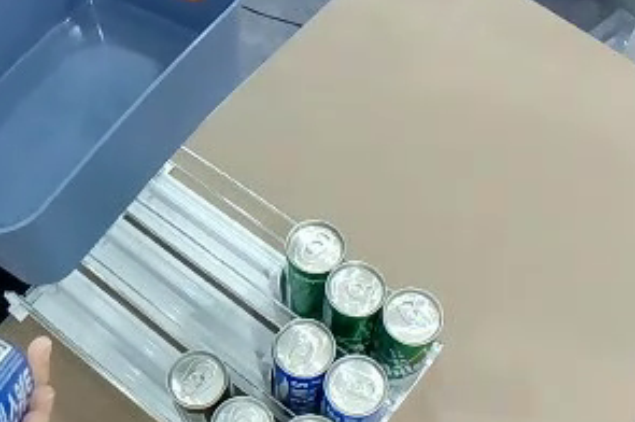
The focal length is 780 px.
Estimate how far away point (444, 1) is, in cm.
94.7
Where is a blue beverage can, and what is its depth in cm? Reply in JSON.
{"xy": [302, 354], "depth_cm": 62.3}
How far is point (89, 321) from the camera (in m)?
0.792
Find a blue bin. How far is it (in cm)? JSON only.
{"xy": [48, 102], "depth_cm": 63.0}
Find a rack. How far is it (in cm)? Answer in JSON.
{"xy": [181, 278], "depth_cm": 80.6}
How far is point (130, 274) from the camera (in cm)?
81.1
